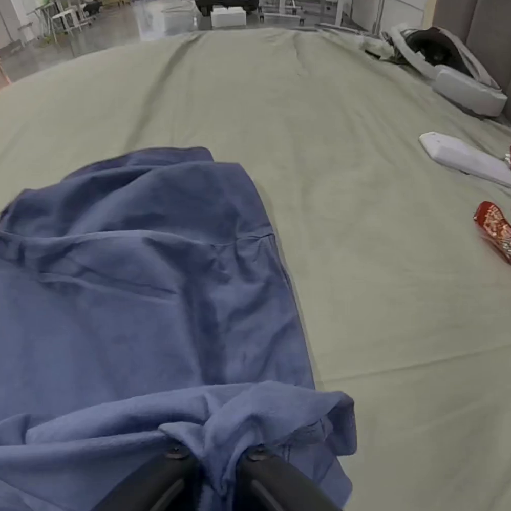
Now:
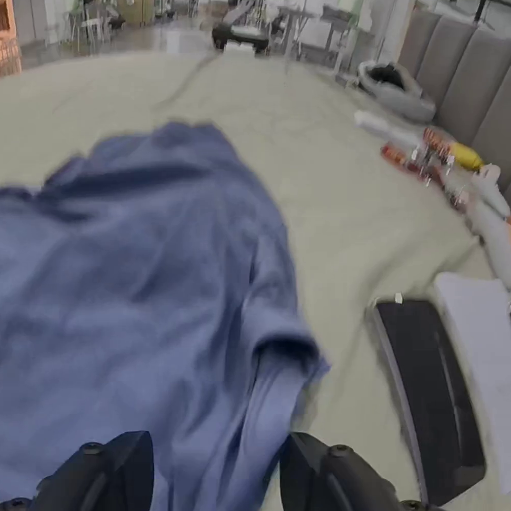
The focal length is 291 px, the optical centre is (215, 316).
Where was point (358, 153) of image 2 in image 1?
[450, 249]
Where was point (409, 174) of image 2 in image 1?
out of view
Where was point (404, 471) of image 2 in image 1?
out of view
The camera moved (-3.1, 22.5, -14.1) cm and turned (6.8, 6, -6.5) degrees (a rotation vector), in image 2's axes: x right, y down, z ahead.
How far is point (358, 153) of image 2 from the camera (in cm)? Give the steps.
Same point in image 1: (450, 249)
Lens distortion: too large to triangulate
Estimated depth ≈ 34.8 cm
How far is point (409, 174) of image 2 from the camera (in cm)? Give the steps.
Same point in image 1: out of view, so can't triangulate
Estimated depth ≈ 34.2 cm
